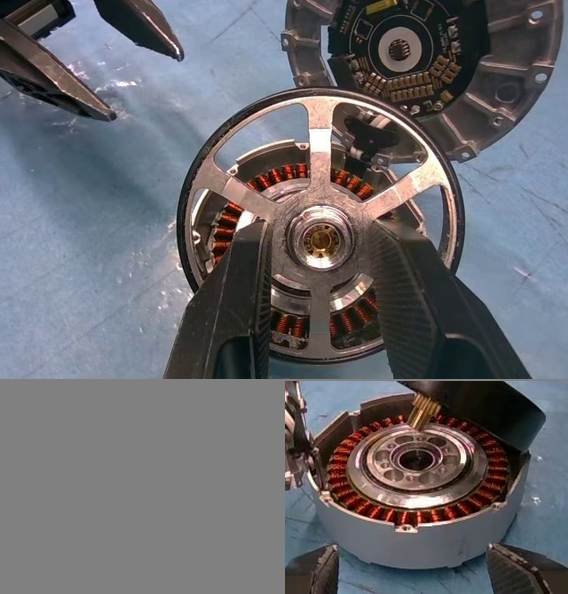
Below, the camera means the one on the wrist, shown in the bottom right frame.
Question: Depth reading at the motor housing at (x=411, y=489), in millimeters? Leave out the unit.
Answer: 171

Question: Where along the depth axis is the point at (x=333, y=439), counting from the camera, in millimeters? Leave out the unit.
Answer: 201

Question: Can you tell me whether the point at (x=387, y=421) or the point at (x=496, y=508) is closer to the camera?
Answer: point at (x=496, y=508)

Question: Okay, how far behind the point at (x=463, y=412) does the point at (x=461, y=444) sit, in millimeters? Leave out the unit.
Answer: 52

Question: Tell me how far into the scene the point at (x=462, y=494) sits, measured from the camera. (Unit: millimeters) Leave out the unit.
Answer: 168

